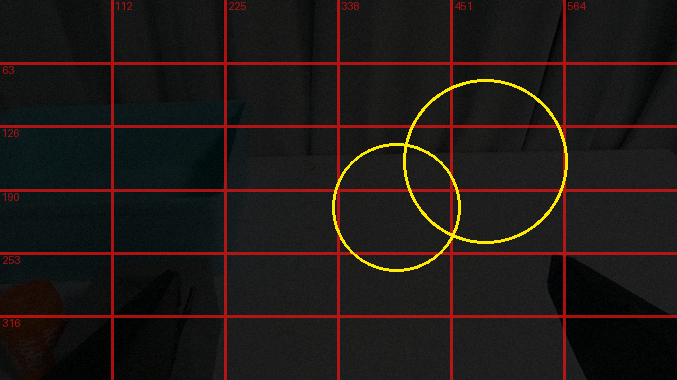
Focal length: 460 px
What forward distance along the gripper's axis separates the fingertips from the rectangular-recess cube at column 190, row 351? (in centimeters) 12.8
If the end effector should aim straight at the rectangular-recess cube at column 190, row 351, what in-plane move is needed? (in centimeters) 8.9 left, 18.8 down
